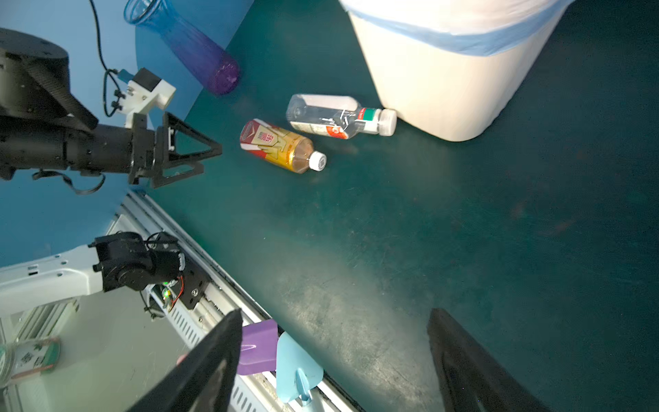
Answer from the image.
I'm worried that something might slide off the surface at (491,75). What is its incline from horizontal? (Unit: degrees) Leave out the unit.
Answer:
83
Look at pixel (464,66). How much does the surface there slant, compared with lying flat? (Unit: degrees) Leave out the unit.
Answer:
84
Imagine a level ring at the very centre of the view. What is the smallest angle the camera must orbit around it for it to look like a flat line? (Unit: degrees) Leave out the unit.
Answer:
65
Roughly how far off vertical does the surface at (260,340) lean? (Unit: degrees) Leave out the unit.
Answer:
68
